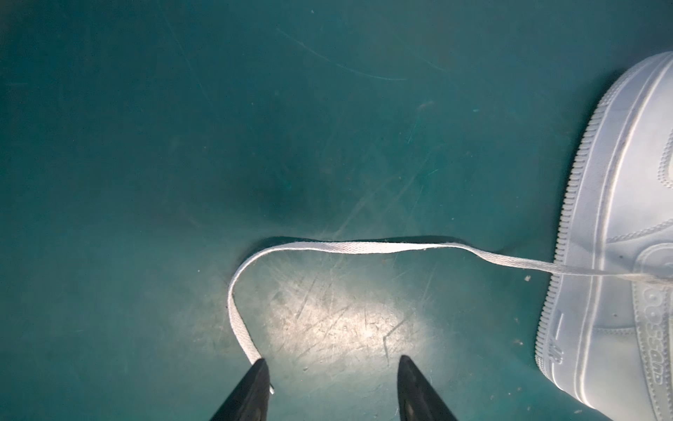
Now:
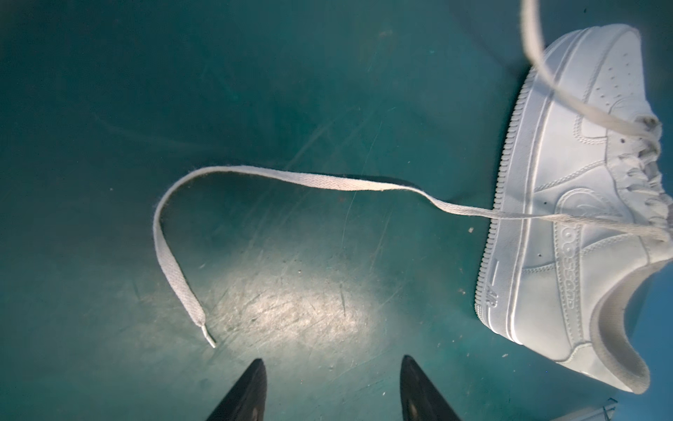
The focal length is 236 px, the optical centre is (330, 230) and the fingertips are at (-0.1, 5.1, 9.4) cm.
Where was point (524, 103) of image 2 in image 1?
[591, 142]
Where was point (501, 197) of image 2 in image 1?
[564, 243]
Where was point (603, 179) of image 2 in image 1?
out of view
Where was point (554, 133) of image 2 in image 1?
[631, 178]
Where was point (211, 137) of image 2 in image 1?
[271, 222]
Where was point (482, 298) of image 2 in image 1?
[543, 350]
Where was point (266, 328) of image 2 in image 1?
[315, 376]
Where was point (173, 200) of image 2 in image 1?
[242, 276]
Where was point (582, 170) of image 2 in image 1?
[670, 222]
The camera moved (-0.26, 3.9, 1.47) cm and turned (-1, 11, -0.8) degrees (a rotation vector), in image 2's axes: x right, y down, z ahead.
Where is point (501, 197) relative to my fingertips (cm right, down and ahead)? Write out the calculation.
Match in image 1: (564, 243)
Lens distortion: small, but non-square pixels can throw off triangulation
Depth by eye ≈ 22.6 cm
Right of the camera = (x - centre x) × depth / focal length = (501 - 330) × 22.6 / 236 = 16.4 cm
Down from the camera = (y - centre y) × depth / focal length = (197 - 230) × 22.6 / 236 = -3.2 cm
Offset = (right, down, depth) - fingertips = (16.4, -3.2, 22.6) - (-0.1, 5.1, 9.4) = (16.5, -8.3, 13.2) cm
Between the fingers? no
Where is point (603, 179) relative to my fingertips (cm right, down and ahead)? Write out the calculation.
Match in image 1: out of view, so can't triangulate
Depth by eye ≈ 18.5 cm
Right of the camera = (x - centre x) × depth / focal length = (603 - 330) × 18.5 / 236 = 21.4 cm
Down from the camera = (y - centre y) × depth / focal length = (179 - 230) × 18.5 / 236 = -4.0 cm
Offset = (right, down, depth) - fingertips = (21.4, -4.0, 18.5) - (-0.1, 5.1, 9.4) = (21.5, -9.1, 9.1) cm
Between the fingers? no
